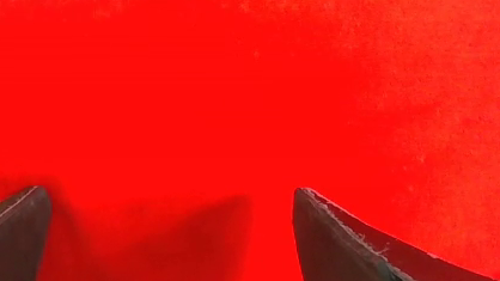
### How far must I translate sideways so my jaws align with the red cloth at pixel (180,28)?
For the red cloth: 4 millimetres to the right.

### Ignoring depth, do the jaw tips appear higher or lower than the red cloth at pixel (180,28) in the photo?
In the photo, the jaw tips appear lower than the red cloth at pixel (180,28).

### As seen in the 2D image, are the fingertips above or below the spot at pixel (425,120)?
In the 2D image, the fingertips are below the spot at pixel (425,120).

